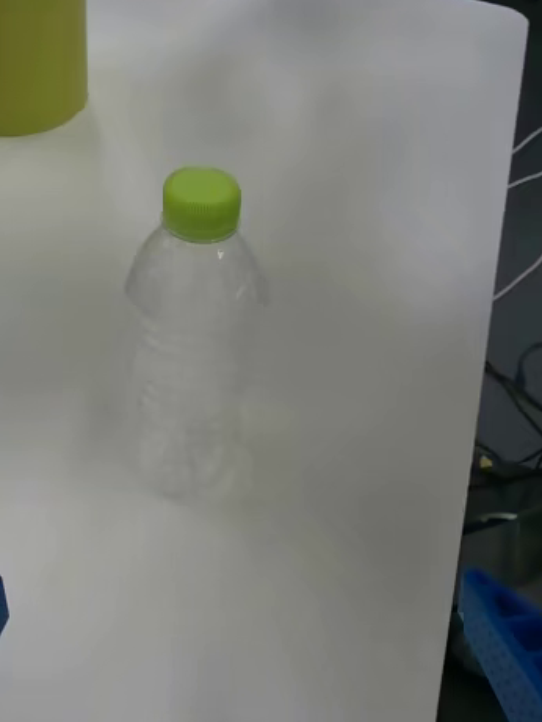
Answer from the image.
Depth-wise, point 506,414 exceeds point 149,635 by 111.6 centimetres.
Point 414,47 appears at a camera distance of 83.5 centimetres.
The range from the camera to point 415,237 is 58.5 centimetres.
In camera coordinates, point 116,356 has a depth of 45.1 centimetres.
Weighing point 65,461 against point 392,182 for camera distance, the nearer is point 65,461.
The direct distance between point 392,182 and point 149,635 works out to 48.7 centimetres.
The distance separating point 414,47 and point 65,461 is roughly 71.7 centimetres.
